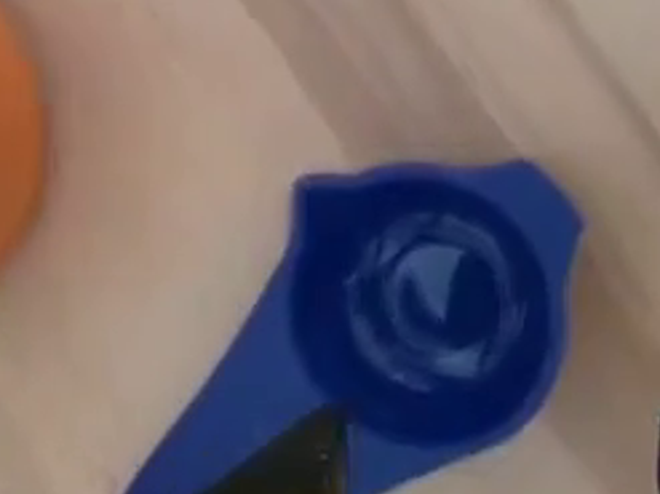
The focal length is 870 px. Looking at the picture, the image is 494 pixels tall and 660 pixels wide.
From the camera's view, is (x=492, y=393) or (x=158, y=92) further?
(x=158, y=92)

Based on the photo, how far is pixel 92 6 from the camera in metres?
0.20

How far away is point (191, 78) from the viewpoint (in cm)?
19.3

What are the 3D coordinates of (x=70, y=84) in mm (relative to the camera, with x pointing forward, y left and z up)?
(204, 57, 36)

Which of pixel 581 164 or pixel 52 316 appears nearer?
pixel 581 164

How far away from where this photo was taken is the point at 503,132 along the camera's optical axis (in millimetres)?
169

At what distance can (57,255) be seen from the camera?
211 mm

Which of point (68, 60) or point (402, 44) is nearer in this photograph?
point (402, 44)

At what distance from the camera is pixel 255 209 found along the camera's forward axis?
19.1 cm

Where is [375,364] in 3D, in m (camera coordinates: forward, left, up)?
(0.167, -0.009, -0.023)

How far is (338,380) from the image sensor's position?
0.17m

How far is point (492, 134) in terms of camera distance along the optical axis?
17.0cm

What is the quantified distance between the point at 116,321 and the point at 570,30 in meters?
0.12

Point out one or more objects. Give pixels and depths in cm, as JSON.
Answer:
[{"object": "dark blue cup", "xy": [426, 313], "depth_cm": 16.5}]

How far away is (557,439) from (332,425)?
8.9 centimetres

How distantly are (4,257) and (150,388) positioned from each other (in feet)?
0.15

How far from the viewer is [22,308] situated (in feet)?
0.71

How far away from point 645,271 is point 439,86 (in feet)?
0.18
